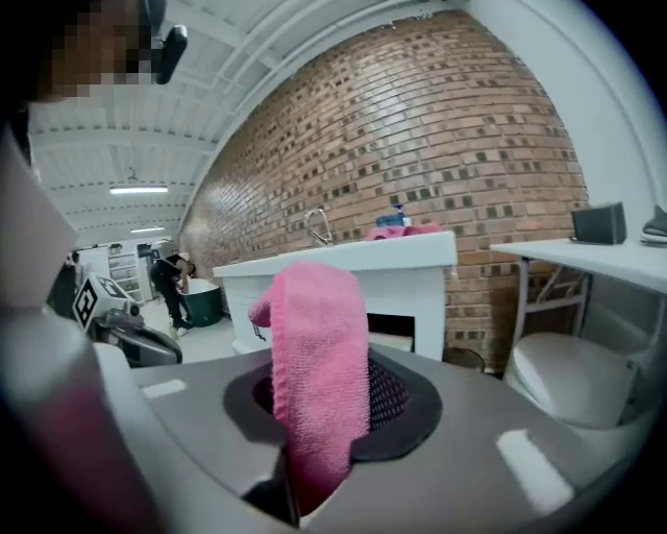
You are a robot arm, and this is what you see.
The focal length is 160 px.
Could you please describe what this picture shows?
A wide, fisheye view of a room with a brick wall, a white sink counter, a white table and chair, a person working in the background, and a pink cloth close to the camera.
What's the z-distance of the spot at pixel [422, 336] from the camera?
approximately 26.1 cm
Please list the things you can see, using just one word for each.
Cloth, faucet, counter, wall, table, chair, person, bin, lights
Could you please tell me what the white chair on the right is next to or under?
The white chair is next to the white table, partly under it.
